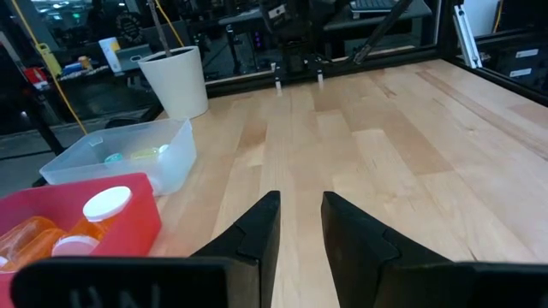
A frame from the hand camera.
| point <533, 252> camera depth | 8.3 inches |
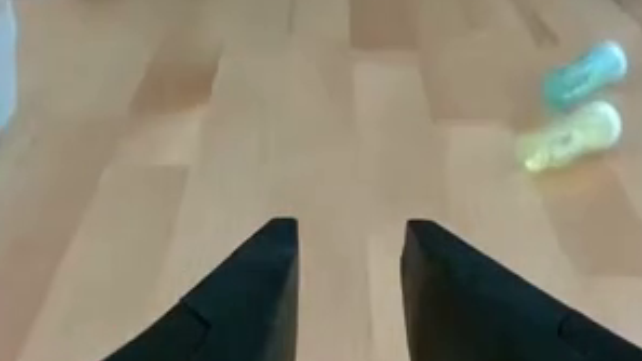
| point <617, 305> camera depth | 11.8 inches |
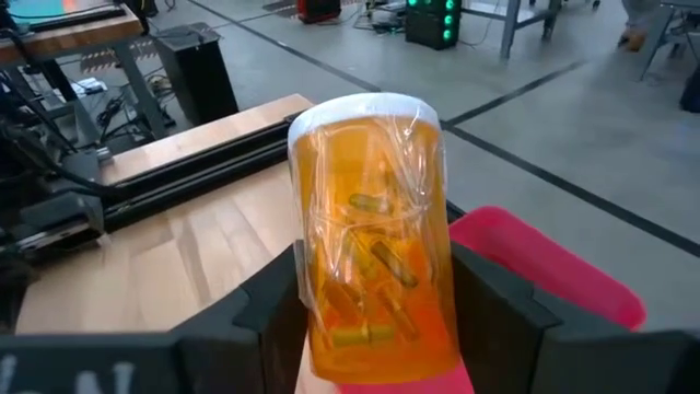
| point <661, 43> camera depth | 98.8 inches |
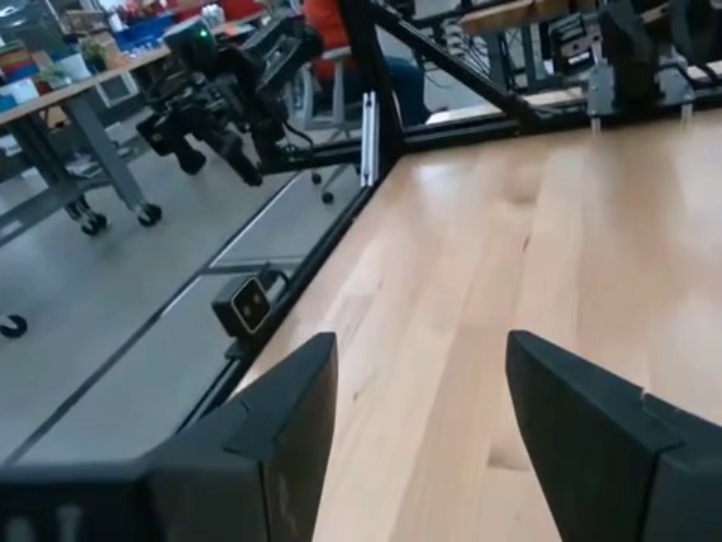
| point <536, 404> camera depth | 3.6 inches |
